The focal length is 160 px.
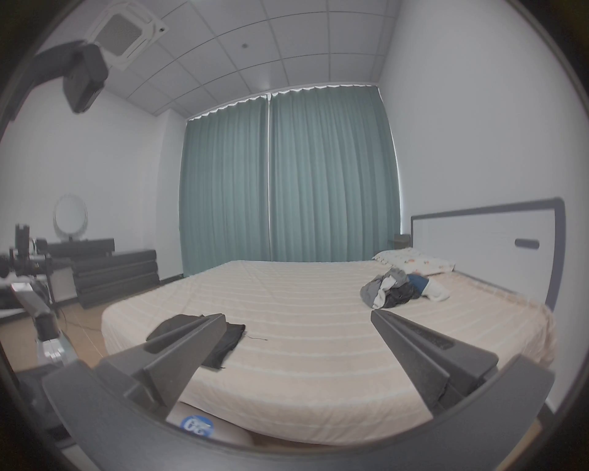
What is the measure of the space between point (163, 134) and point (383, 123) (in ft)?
10.851

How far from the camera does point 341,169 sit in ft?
6.196

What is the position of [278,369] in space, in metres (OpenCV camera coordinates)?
(-0.042, 0.343, 0.335)

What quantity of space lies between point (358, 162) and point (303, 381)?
7.094 ft

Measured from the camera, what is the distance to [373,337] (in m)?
0.431

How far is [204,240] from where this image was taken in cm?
226.1

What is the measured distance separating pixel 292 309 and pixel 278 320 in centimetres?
10.8

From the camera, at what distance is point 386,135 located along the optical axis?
1.737m

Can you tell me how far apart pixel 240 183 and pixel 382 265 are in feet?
6.608

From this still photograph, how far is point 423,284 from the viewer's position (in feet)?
2.048

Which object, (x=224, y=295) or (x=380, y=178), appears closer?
(x=224, y=295)

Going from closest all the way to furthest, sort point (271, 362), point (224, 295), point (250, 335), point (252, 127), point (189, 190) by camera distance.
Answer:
point (271, 362)
point (250, 335)
point (224, 295)
point (252, 127)
point (189, 190)

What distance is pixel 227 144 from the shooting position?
83.88 inches

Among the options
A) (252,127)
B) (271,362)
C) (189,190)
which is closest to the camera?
(271,362)

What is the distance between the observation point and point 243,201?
6.975 feet

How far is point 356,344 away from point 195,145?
3224 mm

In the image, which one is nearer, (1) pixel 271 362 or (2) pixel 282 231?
(1) pixel 271 362

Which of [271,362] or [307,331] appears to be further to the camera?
[307,331]

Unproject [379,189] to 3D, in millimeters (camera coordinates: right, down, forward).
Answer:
(1074, -585, 1833)

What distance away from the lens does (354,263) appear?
1.511m

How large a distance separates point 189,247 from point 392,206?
120.33 inches

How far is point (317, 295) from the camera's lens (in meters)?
0.811

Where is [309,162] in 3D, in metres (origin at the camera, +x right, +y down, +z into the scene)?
(0.203, -0.957, 1.950)
